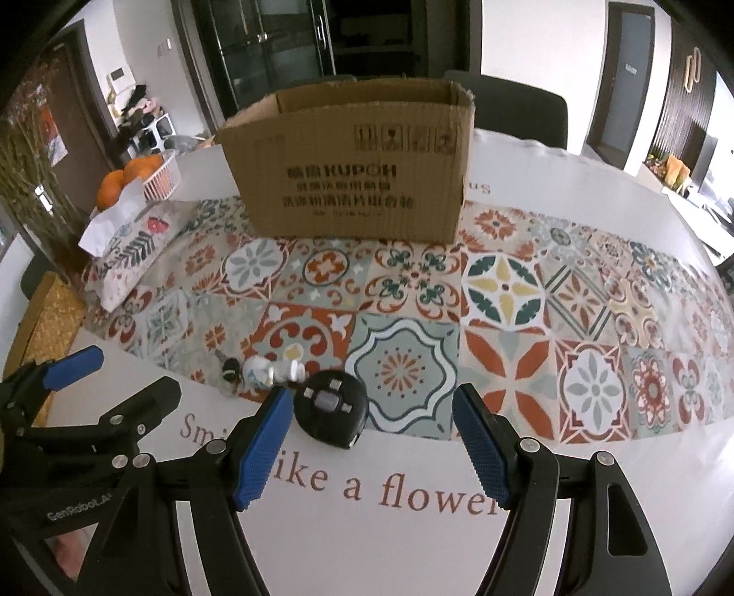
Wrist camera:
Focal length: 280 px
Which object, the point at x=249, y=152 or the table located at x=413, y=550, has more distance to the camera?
The point at x=249, y=152
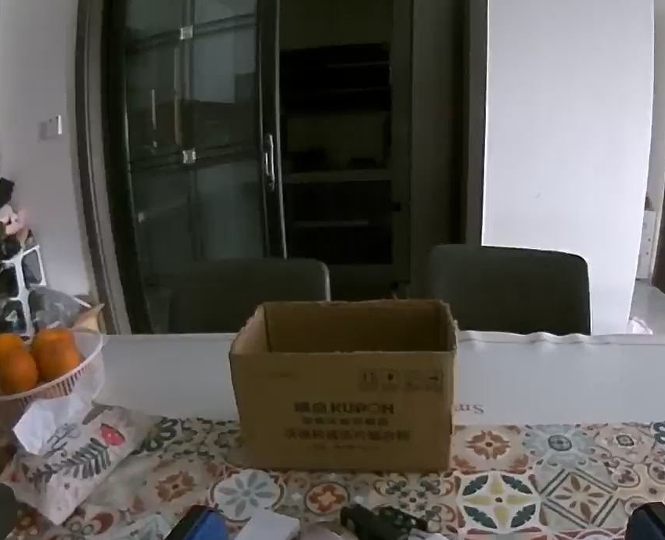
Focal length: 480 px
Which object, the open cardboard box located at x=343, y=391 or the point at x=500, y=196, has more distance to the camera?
The point at x=500, y=196
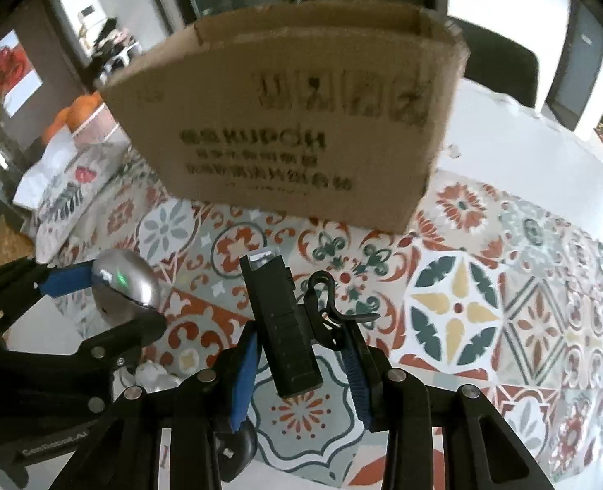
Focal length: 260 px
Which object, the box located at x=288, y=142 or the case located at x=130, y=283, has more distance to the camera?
The box
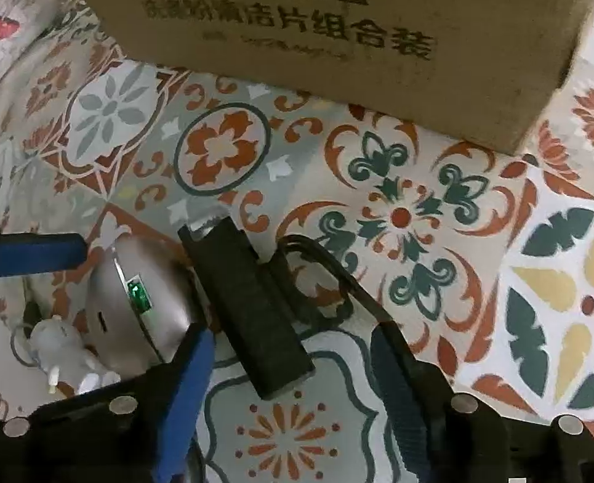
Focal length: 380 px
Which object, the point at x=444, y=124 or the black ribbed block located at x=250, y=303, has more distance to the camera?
The point at x=444, y=124
